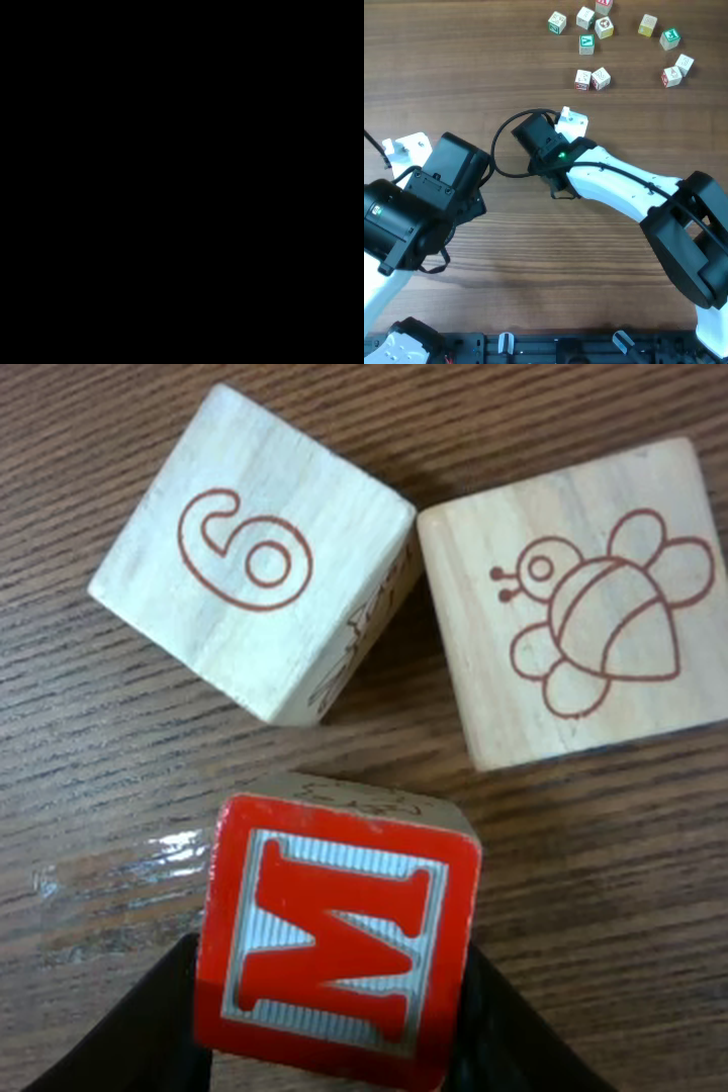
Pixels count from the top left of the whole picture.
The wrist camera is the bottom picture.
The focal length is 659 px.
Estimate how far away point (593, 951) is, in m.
0.099
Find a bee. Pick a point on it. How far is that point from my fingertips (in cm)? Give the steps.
Where the fingertips would meet: at (324, 967), depth ≈ 9.5 cm
Bee: at (588, 606), depth ≈ 7.0 cm
Forward = object depth - fingertip depth = 7.0 - 9.5 = -2.5 cm
Right of the fingertips ≈ 2.8 cm
Down from the fingertips ≈ -4.8 cm
Total distance = √(forward² + right² + down²) = √((-2.5)² + 2.8² + (-4.8)²) = 6.1 cm
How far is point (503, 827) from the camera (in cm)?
10.1
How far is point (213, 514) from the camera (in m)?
0.078
